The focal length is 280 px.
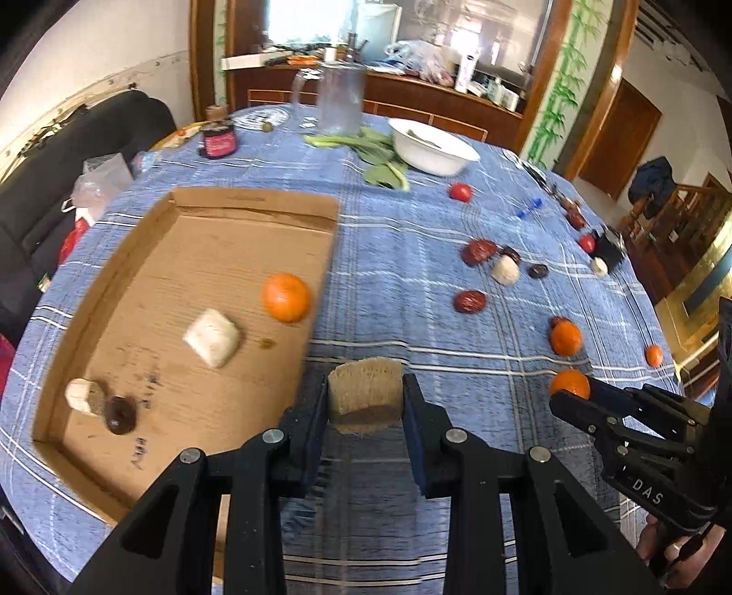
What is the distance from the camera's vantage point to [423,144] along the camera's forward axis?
1.085ft

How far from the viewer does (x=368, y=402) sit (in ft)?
0.352

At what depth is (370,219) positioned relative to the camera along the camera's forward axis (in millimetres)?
302

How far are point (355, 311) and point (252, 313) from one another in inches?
3.25

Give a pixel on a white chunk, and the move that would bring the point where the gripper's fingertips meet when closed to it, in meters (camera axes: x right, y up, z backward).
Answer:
(212, 338), offset (-0.098, 0.016, -0.031)

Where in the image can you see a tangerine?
(286, 298)

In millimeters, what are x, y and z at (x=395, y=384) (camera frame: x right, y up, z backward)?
(12, -31, -110)

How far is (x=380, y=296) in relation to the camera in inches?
9.42

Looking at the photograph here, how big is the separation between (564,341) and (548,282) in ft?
0.337

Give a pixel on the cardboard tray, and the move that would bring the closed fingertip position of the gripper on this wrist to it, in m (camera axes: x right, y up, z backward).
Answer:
(137, 284), offset (-0.221, 0.058, -0.078)

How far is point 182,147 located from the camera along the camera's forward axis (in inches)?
14.57

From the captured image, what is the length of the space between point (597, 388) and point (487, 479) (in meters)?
0.160

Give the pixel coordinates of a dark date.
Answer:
(120,414)

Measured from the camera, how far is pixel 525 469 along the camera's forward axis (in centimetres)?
6.0

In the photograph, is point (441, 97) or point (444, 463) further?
point (441, 97)

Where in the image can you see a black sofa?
(69, 151)

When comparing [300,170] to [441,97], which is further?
[441,97]

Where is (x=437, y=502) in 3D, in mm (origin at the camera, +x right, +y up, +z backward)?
(47, -127, -147)

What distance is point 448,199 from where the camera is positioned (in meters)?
0.359

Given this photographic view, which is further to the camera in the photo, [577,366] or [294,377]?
[577,366]

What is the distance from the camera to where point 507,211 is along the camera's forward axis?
364mm
